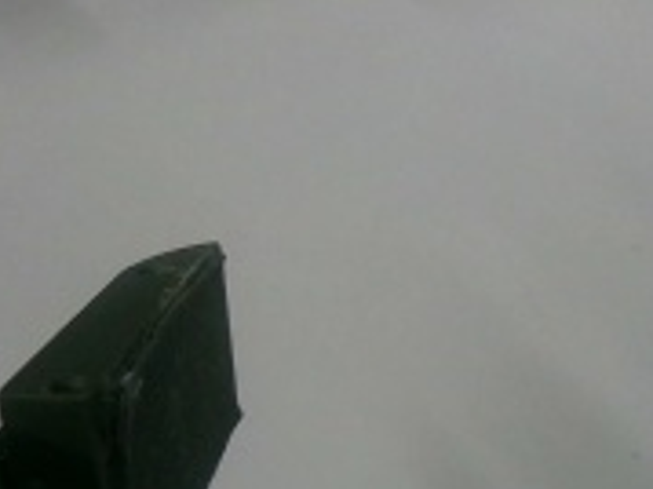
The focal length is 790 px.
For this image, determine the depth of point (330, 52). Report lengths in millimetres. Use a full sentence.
In this image, the depth of point (330, 52) is roughly 283 millimetres.
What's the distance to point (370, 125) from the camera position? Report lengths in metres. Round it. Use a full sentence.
The distance from the camera to point (370, 125) is 0.25 metres.
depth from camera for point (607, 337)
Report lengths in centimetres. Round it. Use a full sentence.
In this image, the depth of point (607, 337) is roughly 19 centimetres.
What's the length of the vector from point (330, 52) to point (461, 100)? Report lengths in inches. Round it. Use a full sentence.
The straight-line distance between point (330, 52) and point (461, 100) is 2 inches.
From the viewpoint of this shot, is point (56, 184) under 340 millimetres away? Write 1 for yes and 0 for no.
1
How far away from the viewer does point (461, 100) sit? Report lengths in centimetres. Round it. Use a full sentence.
Along the camera's viewing axis, point (461, 100) is 25 centimetres out.
